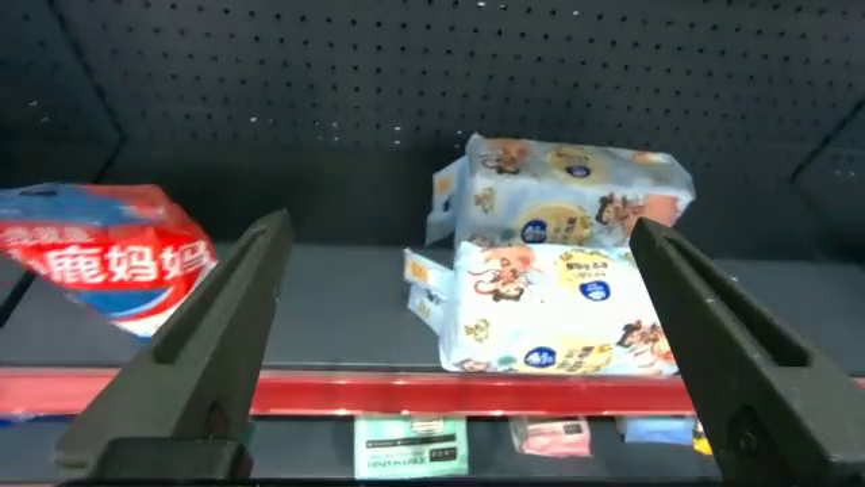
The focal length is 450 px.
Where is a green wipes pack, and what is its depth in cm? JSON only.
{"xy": [410, 447], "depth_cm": 64.4}
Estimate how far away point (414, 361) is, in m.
0.369
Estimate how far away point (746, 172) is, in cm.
59.5
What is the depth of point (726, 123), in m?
0.546
